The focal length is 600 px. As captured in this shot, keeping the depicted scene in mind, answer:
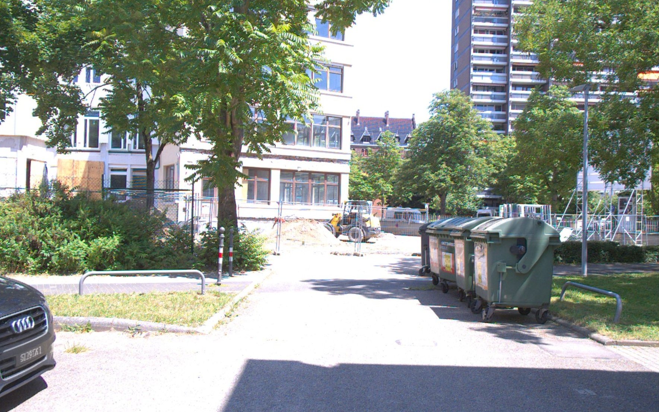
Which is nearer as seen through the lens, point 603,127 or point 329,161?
point 603,127

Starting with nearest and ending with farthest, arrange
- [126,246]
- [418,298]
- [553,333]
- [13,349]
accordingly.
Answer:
[13,349], [553,333], [418,298], [126,246]

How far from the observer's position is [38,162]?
147 ft

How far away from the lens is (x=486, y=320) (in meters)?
8.65

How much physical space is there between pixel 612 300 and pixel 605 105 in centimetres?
1104

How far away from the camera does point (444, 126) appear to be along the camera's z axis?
53.1m

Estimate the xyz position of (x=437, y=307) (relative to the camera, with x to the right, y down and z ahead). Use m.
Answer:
(1.79, 1.59, 9.89)

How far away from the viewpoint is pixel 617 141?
17.8 meters

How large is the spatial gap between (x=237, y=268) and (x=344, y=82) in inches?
1332

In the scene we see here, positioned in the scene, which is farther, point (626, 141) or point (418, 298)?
point (626, 141)

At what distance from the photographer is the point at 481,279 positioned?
926 centimetres

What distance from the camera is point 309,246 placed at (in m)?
29.2

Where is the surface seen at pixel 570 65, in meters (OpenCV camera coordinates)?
(6.81, -3.80, 16.94)

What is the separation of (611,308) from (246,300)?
568cm

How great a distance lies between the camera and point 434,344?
6.89 m

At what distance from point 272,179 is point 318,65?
2980cm

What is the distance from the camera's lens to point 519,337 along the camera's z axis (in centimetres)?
735

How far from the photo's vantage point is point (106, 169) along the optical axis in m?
46.1

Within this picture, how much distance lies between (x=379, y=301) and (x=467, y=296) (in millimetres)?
1528

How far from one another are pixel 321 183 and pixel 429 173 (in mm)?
12745

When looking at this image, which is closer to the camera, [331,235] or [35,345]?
[35,345]

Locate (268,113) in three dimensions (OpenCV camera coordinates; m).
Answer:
(-1.26, -1.84, 12.50)

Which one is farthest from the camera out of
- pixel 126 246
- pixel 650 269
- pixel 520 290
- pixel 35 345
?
pixel 650 269
